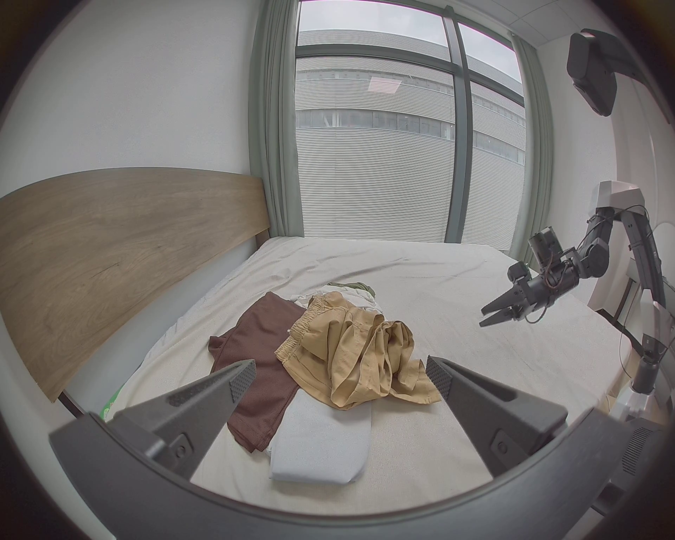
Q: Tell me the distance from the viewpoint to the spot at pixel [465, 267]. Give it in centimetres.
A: 89.2 centimetres
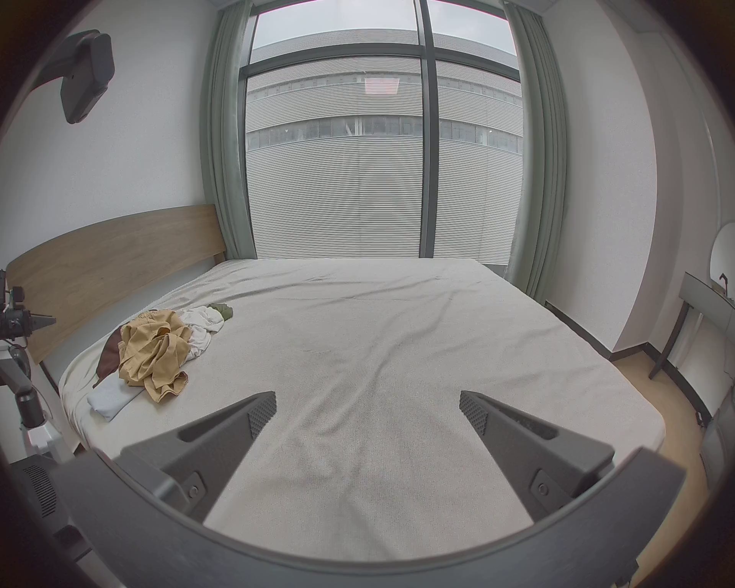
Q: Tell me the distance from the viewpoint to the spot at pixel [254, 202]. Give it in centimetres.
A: 136.2 centimetres
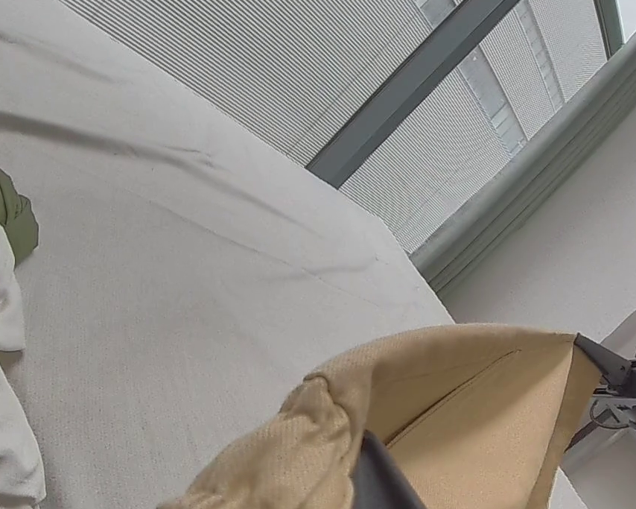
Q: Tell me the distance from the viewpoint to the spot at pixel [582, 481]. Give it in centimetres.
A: 197.0 centimetres
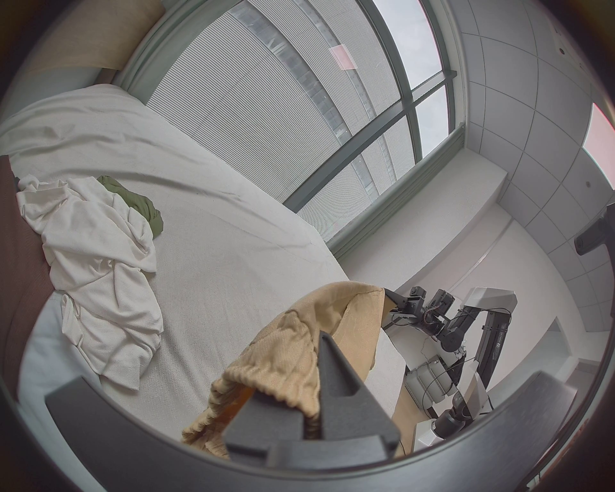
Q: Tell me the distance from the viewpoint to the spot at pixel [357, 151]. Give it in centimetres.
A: 130.2 centimetres
